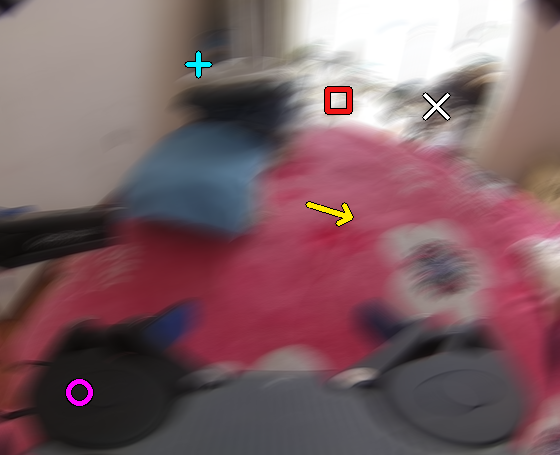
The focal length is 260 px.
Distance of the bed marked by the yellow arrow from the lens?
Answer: Roughly 0.41m
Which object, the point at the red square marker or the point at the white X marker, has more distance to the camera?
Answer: The point at the red square marker
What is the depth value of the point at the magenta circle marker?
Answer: Roughly 0.04m
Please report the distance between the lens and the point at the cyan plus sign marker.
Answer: Roughly 1.17m
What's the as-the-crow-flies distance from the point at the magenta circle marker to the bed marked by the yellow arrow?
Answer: Roughly 0.41m
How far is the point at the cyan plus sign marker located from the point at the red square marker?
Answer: Roughly 1.52m
